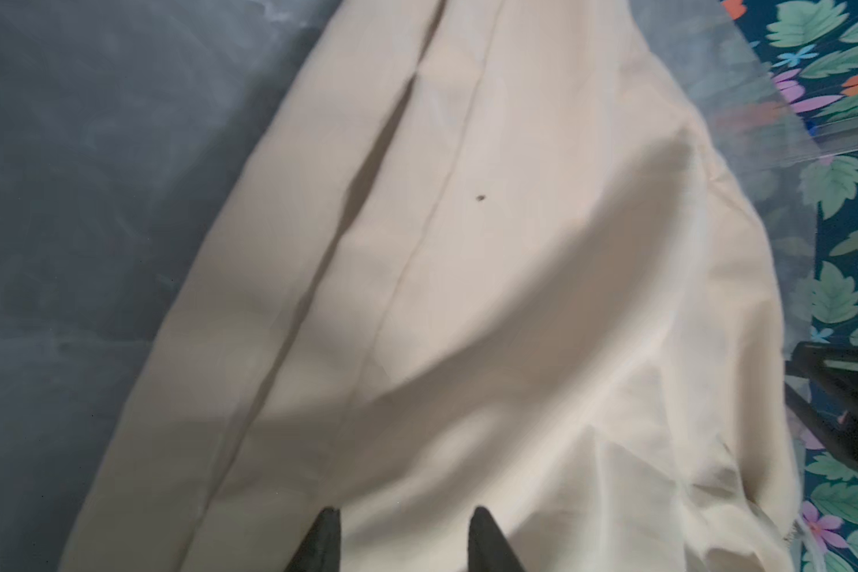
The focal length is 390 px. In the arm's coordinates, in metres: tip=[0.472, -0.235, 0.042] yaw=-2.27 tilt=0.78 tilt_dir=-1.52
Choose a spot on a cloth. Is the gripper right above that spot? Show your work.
Cloth: at (475, 259)
Spot straight below the gripper: (372, 511)
Gap right in the picture ≈ 0.034 m
Gap up in the picture ≈ 0.067 m
Picture right, in the arm's axes = (cos(yaw), sin(yaw)) = (cos(-2.27), sin(-2.27)) = (-0.644, -0.765)
Picture up, in the arm's axes = (-sin(yaw), cos(yaw)) = (0.765, -0.644)
Move = gap right · picture right + gap up · picture up = 0.034 · (-0.644, -0.765) + 0.067 · (0.765, -0.644) = (0.029, -0.069) m
New position = tip + move = (0.472, -0.235) + (0.029, -0.069) = (0.501, -0.304) m
Length of the move = √(0.029² + (-0.069)²) = 0.075 m
Lined up (within 0.02 m)? 0.075 ≥ 0.02, so no
